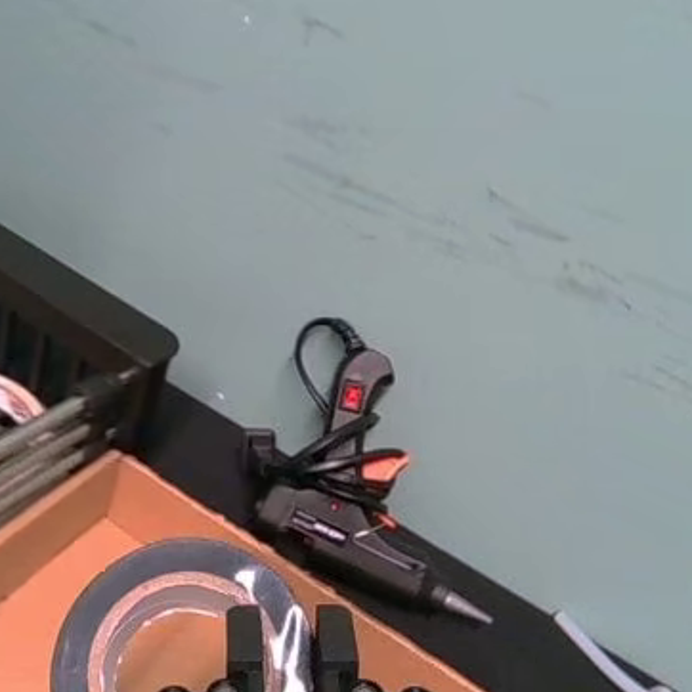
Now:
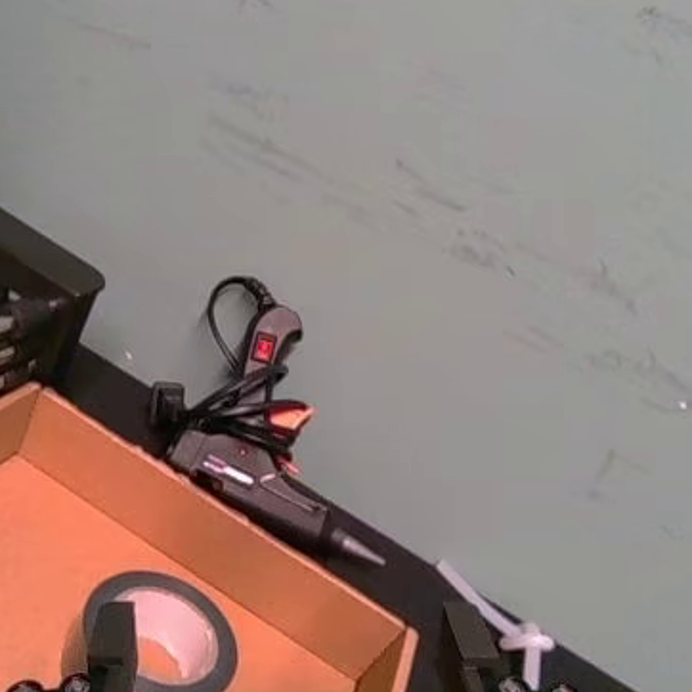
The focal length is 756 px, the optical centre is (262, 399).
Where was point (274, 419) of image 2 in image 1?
[366, 472]
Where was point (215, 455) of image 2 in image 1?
[304, 512]
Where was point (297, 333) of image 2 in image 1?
[388, 377]
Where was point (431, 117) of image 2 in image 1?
[523, 140]
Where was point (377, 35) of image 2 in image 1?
[458, 55]
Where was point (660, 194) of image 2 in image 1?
out of view
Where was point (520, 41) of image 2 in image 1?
[624, 47]
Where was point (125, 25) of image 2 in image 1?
[193, 67]
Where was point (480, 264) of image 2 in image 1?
[588, 298]
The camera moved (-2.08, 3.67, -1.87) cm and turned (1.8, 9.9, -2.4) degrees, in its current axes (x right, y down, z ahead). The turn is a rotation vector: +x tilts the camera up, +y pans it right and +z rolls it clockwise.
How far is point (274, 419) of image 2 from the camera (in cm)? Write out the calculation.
Same point in image 1: (366, 472)
Lens distortion: small
With the camera's turn undone = (366, 472) rotated by (-1.8, -9.9, 2.4) degrees = (231, 497)
Shift in y = 497 - 419 = 78 px
Pixels from centre = 497 - 399 = 98 px
Depth = (focal length * move down - pixels from centre * move ahead) / shift = (756 * 3.67 - 98 * (-1.87)) / 78 = (2774.52 - (-183.26)) / 78 = 2957.78 / 78 = 37.9 cm
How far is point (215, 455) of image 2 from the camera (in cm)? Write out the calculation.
Same point in image 1: (304, 512)
Lens distortion: small
With the camera's turn undone = (304, 512) rotated by (-1.8, -9.9, 2.4) degrees = (167, 536)
Shift in y = 536 - 455 = 81 px
Pixels from centre = 536 - 399 = 137 px
Depth = (focal length * move down - pixels from centre * move ahead) / shift = (756 * 3.67 - 137 * (-1.87)) / 81 = (2774.52 - (-256.19)) / 81 = 3030.71 / 81 = 37.4 cm
